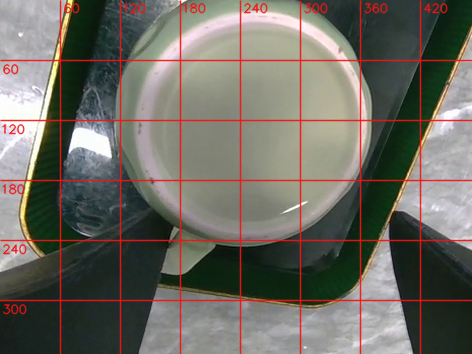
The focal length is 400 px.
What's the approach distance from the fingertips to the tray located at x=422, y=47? 11.8 cm
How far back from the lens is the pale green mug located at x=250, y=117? 10.3 cm
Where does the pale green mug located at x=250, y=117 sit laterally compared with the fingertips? left 0.5 cm
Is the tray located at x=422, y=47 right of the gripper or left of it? right
